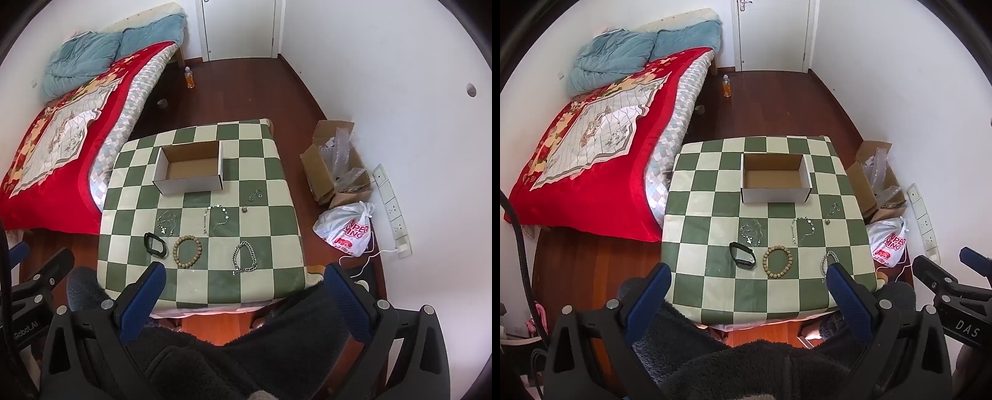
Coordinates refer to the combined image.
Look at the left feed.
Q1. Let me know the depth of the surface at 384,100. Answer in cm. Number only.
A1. 55.9

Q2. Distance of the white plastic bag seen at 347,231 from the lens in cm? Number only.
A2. 71.2

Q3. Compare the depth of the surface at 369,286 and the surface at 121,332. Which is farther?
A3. surface at 369,286

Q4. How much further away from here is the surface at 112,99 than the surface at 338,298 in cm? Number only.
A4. 58.6

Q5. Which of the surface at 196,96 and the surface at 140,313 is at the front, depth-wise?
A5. surface at 140,313

